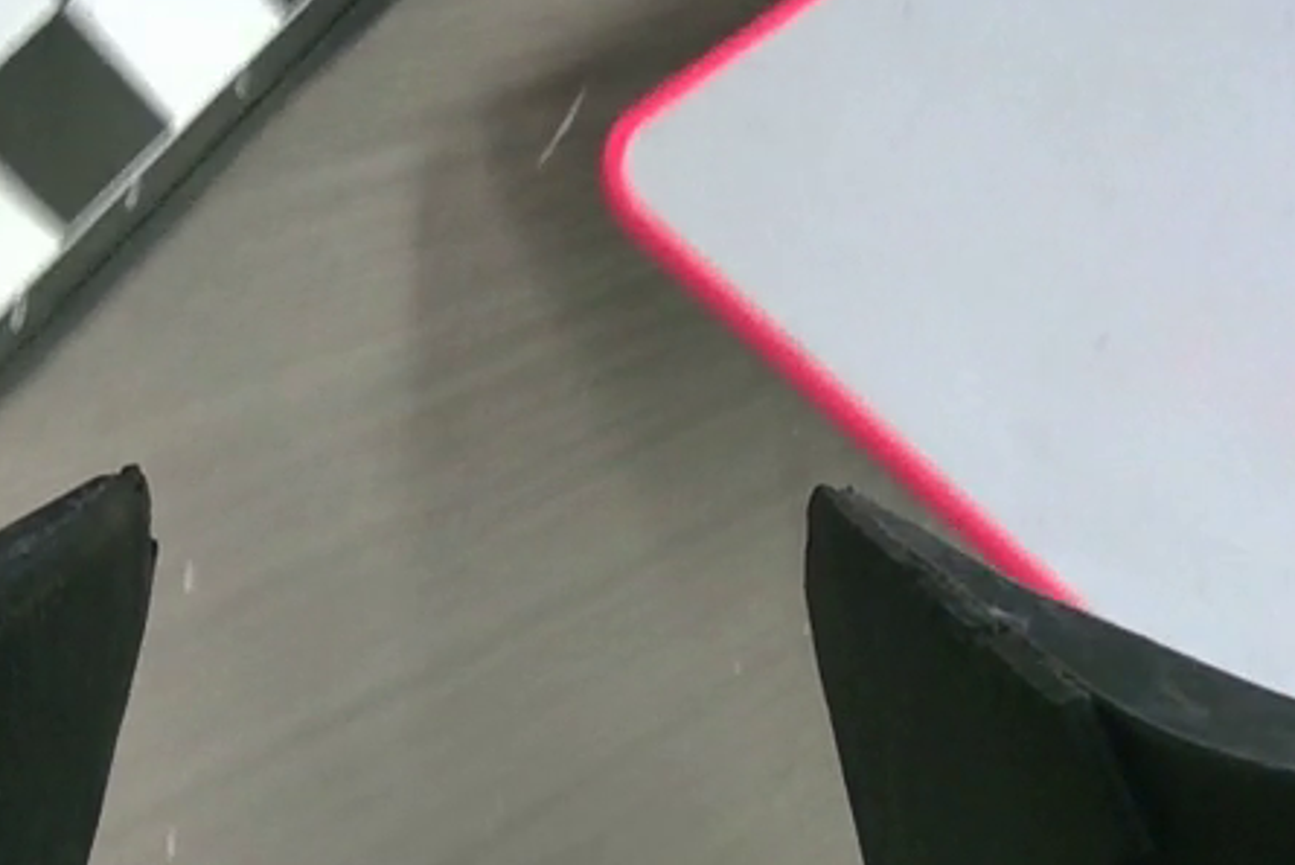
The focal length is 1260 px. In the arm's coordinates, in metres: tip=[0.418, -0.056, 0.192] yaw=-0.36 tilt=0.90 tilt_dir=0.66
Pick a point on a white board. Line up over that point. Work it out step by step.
White board: at (1191, 190)
Where the gripper would land: (73, 337)
Error right in the picture ≈ 0.276 m
Error up in the picture ≈ 0.034 m
Picture right, in the arm's axes = (cos(yaw), sin(yaw)) = (cos(-0.36), sin(-0.36)) = (0.936, -0.352)
Picture up, in the arm's axes = (-sin(yaw), cos(yaw)) = (0.352, 0.936)
Move = error right × picture right + error up × picture up = 0.276 × (0.936, -0.352) + 0.034 × (0.352, 0.936) = (0.270, -0.065) m
Target = tip + move = (0.418, -0.056) + (0.270, -0.065) = (0.688, -0.121) m
Distance to move = √(0.270² + (-0.065)²) = 0.278 m
Lined up before moving (within 0.02 m)? 0.278 ≥ 0.02, so no
